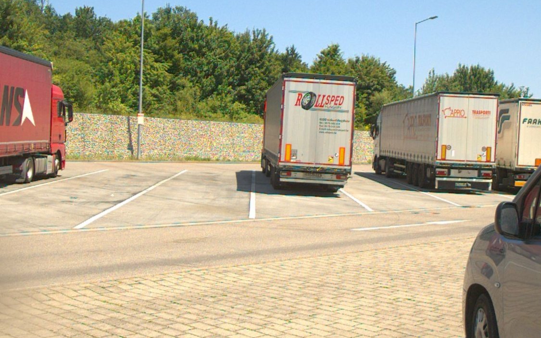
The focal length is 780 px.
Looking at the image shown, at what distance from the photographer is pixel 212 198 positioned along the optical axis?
2394cm

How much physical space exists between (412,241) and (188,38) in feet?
147

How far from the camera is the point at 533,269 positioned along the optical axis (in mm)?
4555

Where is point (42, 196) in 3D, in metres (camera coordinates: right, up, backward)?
(-6.39, -0.73, -21.73)

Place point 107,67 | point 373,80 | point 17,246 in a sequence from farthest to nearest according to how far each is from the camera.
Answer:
point 373,80, point 107,67, point 17,246

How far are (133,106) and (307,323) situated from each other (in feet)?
153

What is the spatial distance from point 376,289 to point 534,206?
376cm

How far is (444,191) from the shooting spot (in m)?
32.9

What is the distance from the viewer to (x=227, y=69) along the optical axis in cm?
5813

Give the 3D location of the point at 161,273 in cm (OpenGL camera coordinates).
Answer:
(-121, -110, -864)

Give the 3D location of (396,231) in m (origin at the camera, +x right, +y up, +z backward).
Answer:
(2.60, -1.21, -15.96)

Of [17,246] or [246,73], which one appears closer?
[17,246]

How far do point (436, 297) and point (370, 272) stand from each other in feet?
5.03

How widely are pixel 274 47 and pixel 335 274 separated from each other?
5581 cm

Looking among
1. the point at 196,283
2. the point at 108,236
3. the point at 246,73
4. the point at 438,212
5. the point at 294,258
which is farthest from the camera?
the point at 246,73

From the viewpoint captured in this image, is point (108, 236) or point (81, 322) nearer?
point (81, 322)

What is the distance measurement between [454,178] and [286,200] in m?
10.4

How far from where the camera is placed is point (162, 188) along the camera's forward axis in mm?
26599

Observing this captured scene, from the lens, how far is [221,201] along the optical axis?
23.0 m

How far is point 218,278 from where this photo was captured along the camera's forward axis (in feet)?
28.2

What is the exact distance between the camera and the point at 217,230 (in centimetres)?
1560

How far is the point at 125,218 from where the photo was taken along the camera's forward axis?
57.8 ft

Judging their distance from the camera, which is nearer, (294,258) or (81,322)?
(81,322)
